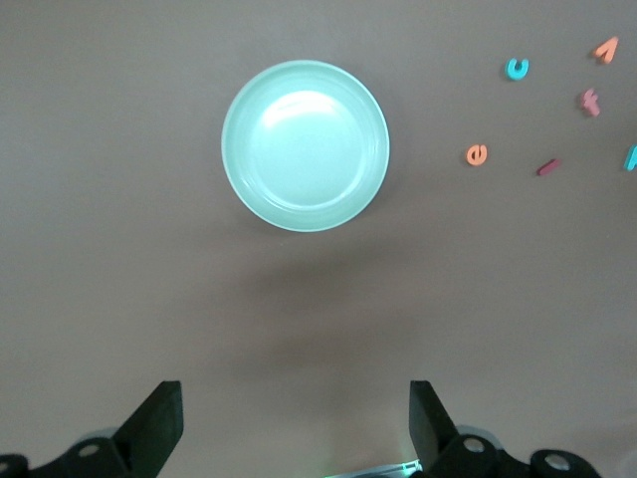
Prompt: Vertically, in the tool's frame, how far is it from the tool tip's line to the green plate at pixel (306, 136)? I need it in centimeters.
Response: Up by 16.4 centimeters

Prompt: How far in the gripper's pointing direction does the green plate at pixel (306, 136) lie beyond the fingertips? I need it in centimeters.
Response: Approximately 31.9 centimeters

